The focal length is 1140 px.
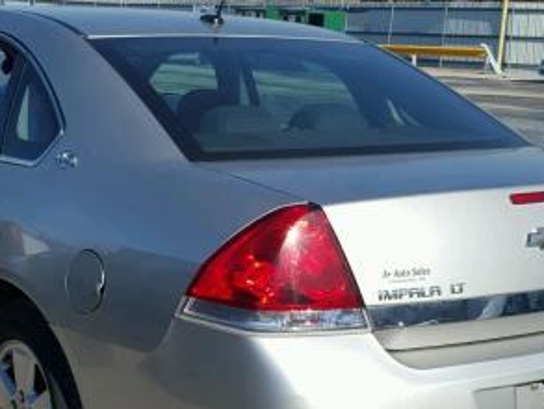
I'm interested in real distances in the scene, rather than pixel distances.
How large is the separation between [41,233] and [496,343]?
1.31m

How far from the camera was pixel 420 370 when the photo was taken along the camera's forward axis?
2.84 m

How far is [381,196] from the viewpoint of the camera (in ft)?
9.57

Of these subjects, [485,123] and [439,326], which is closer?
[439,326]

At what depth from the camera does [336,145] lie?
3469 mm

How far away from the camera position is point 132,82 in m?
3.47

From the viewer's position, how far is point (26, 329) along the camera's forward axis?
11.1 ft

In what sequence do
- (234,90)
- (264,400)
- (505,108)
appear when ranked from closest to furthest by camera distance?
(264,400) → (234,90) → (505,108)

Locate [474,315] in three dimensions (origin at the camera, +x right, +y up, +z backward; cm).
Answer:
(52, -28, -297)

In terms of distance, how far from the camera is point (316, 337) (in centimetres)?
276

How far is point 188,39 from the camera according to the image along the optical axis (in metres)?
3.93

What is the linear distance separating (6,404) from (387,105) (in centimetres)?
160

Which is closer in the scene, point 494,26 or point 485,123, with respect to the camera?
point 485,123

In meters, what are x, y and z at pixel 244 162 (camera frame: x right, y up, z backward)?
(-0.08, 0.12, -3.19)

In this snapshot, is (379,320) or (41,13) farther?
(41,13)

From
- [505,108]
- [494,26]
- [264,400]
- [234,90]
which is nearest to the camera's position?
[264,400]

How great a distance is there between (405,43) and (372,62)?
42118 mm

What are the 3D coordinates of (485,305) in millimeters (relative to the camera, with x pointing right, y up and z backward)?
(549, -262, -2978)

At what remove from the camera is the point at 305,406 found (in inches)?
107

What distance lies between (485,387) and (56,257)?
1229mm

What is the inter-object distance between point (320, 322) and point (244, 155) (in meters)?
0.67

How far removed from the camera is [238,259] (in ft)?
9.17

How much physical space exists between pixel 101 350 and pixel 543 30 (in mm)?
41922
